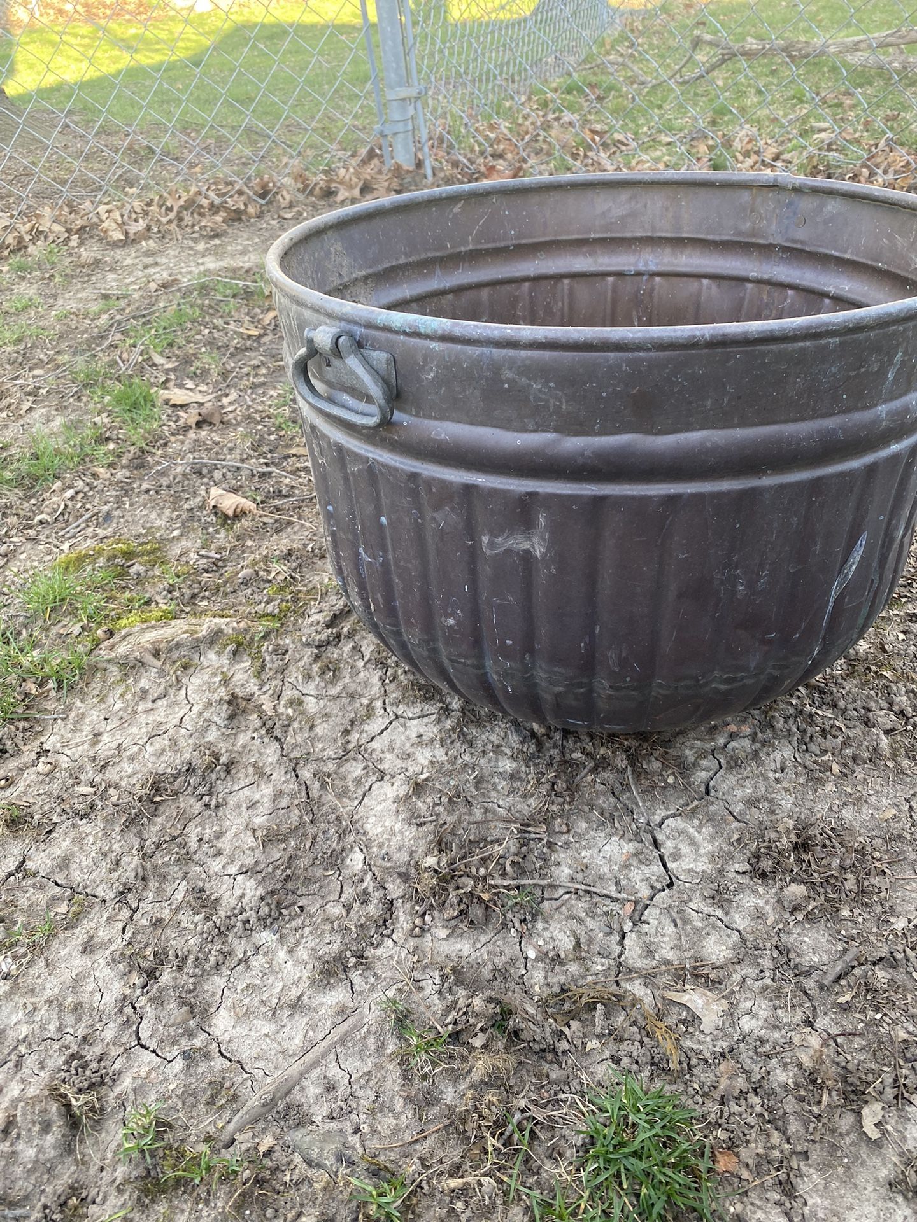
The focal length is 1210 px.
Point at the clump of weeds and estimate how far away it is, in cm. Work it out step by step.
Position in the image: (416, 1040)
Edge pixels: (384, 998), (438, 1068)
Size in the image = sqrt((438 - 384)^2 + (1068 - 998)^2) = 88 px
True size: about 5.1 cm
Distance from the camera = focal length * true size / size in the image = 1210 * 5.1 / 88 = 70.1 cm
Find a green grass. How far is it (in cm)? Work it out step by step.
Position in the image: (170, 1154)
Edge pixels: (121, 1128), (234, 1178)
Size in the image = sqrt((234 - 121)^2 + (1178 - 1128)^2) = 124 px
True size: about 6.7 cm
Distance from the camera = focal length * true size / size in the image = 1210 * 6.7 / 124 = 65.4 cm
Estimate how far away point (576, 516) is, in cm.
64.5
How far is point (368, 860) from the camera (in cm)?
81.5
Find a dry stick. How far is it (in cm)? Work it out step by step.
Position in the image: (227, 464)
Edge pixels: (154, 467), (302, 477)
Size in the image = sqrt((302 - 154)^2 + (477 - 467)^2) = 148 px
True size: about 15.8 cm
Distance from the camera = focal length * true size / size in the image = 1210 * 15.8 / 148 = 129.2 cm
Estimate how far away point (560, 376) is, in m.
0.604
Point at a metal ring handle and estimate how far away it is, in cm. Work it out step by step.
Position in the image: (356, 366)
Edge pixels: (305, 337), (386, 423)
Size in the image = sqrt((386 - 305)^2 + (423 - 337)^2) = 118 px
True size: about 6.3 cm
Distance from the camera = focal length * true size / size in the image = 1210 * 6.3 / 118 = 64.6 cm
